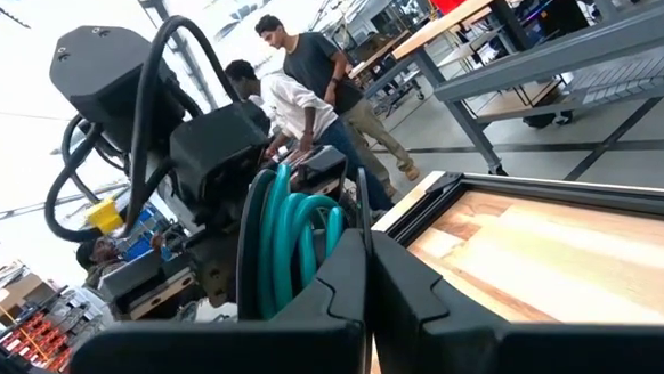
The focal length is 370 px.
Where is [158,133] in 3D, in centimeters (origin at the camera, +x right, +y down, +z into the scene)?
(-11.6, -3.5, 24.1)

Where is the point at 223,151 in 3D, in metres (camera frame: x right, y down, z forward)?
(-0.064, -0.021, 0.214)

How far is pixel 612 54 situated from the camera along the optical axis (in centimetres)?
109.1

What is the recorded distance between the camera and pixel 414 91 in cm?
555.6

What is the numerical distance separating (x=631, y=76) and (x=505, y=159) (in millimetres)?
1170

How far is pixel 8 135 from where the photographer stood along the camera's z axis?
3.717 metres

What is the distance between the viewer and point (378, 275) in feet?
0.272

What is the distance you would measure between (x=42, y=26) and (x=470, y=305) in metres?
4.350

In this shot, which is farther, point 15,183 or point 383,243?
point 15,183

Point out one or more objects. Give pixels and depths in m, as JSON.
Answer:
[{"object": "table", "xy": [515, 245], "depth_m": 0.466}]

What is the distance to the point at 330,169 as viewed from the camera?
0.282m

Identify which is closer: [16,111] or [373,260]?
[373,260]

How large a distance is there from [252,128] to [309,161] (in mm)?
64

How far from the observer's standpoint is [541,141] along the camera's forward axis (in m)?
2.201

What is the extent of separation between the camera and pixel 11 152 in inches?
152.16

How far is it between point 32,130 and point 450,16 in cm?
455.7

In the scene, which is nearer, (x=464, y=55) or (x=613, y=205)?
(x=613, y=205)

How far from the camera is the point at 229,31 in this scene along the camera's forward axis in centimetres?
485.7
